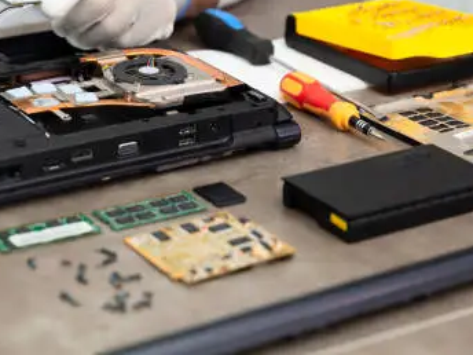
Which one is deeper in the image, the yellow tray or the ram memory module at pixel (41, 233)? yellow tray
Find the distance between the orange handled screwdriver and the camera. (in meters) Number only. 1.27
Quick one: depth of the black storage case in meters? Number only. 1.13
